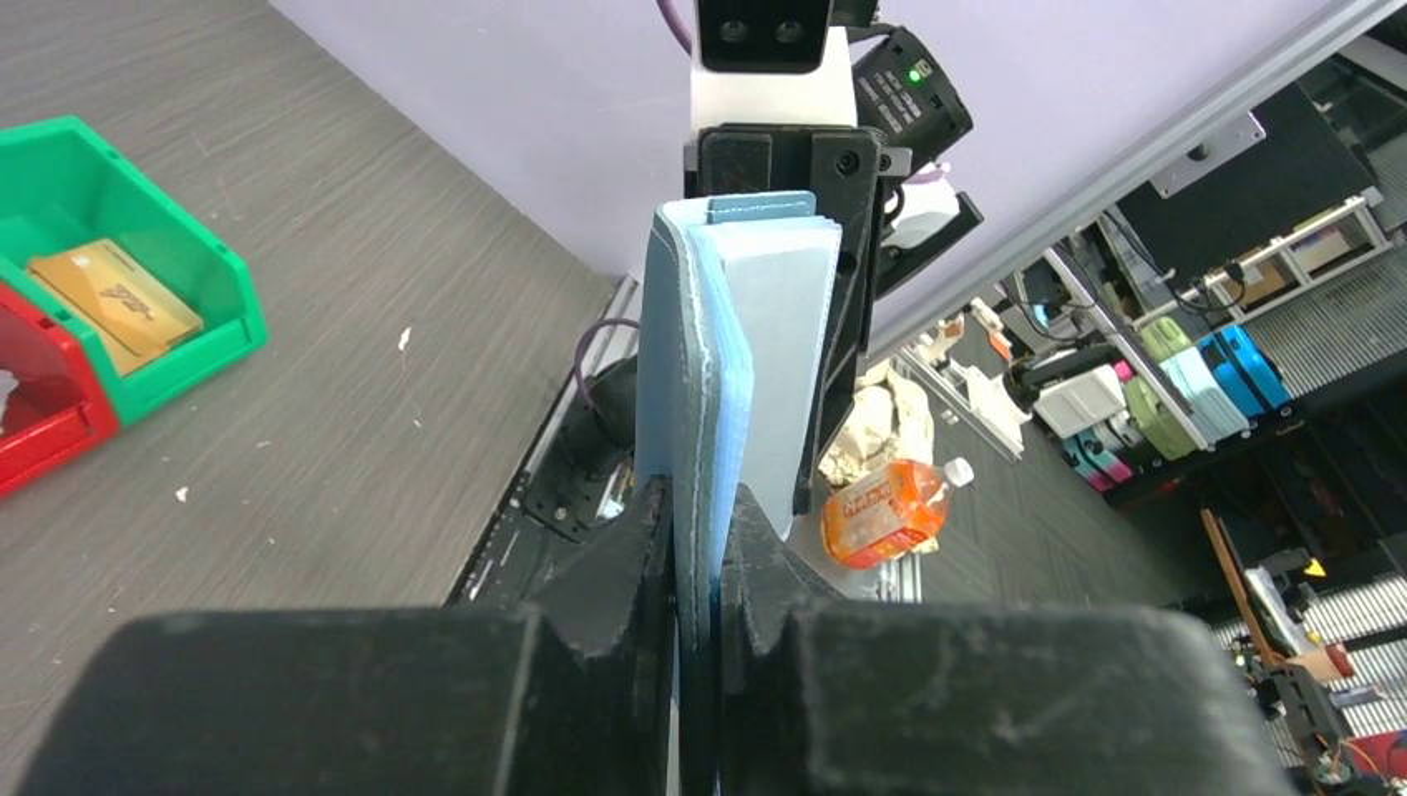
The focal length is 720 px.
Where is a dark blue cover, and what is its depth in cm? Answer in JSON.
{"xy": [1248, 377], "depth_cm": 398.1}
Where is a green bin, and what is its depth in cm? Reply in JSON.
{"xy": [80, 198], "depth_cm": 49.9}
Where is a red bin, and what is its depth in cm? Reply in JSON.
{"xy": [60, 418], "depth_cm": 40.9}
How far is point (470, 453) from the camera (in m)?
0.645
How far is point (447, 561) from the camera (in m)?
0.575
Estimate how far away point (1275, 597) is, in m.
2.491
